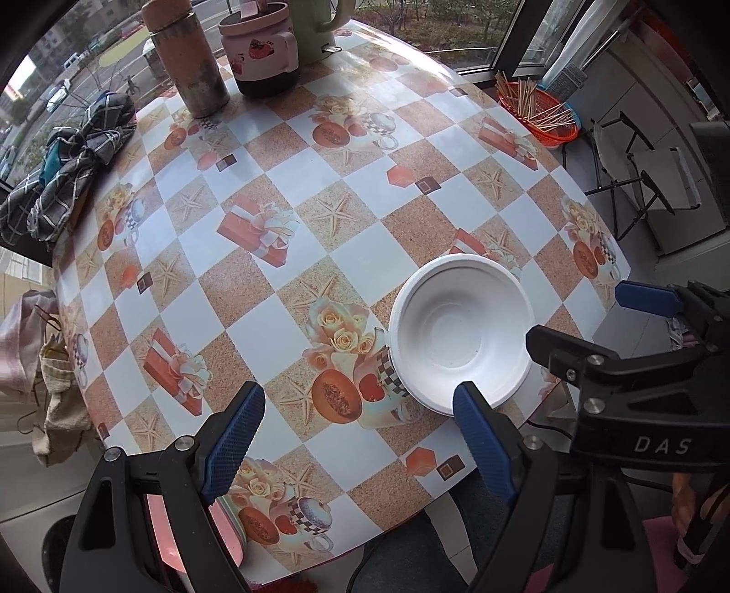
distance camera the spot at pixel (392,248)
26.8 cm

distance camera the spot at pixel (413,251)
26.8 cm

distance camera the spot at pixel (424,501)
22.5 cm

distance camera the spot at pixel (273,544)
21.1 cm

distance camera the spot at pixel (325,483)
22.8 cm

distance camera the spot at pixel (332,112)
29.9 cm

